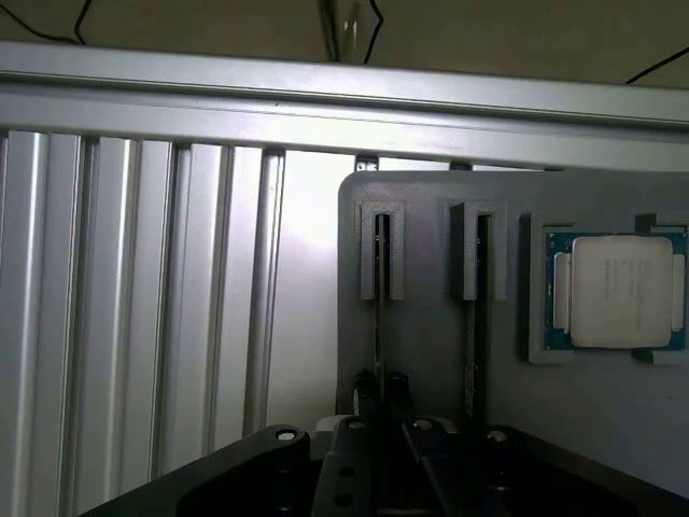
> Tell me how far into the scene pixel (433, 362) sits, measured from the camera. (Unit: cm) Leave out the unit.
17.1
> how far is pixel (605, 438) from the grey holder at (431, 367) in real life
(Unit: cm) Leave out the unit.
7.7
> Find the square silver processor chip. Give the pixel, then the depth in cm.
(613, 292), 15.6 centimetres
